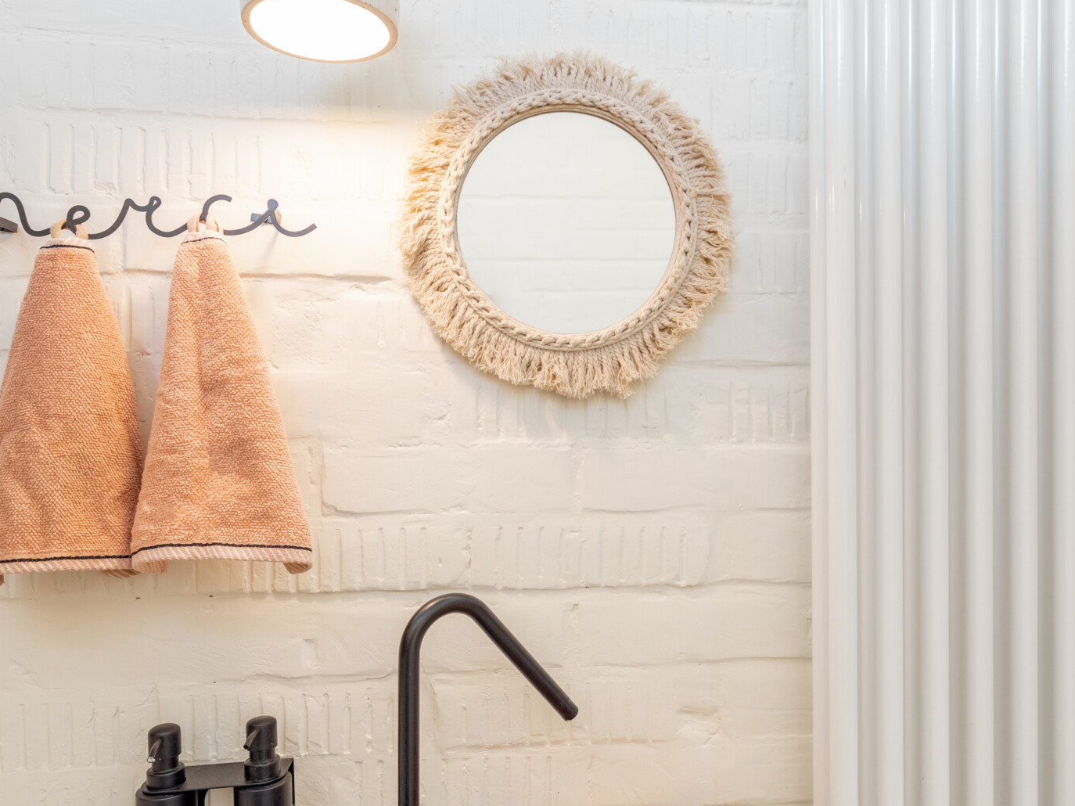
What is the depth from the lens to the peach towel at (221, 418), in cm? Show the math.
Opposite edges: (205, 224), (205, 559)
Real size across the line of sight ≈ 33.0 cm
Size in the image = 559 − 224 = 335 px
Focal length ≈ 860 px
Depth = focal length × real size ÷ size in the image = 860 × 33.0 ÷ 335 = 84.7 cm
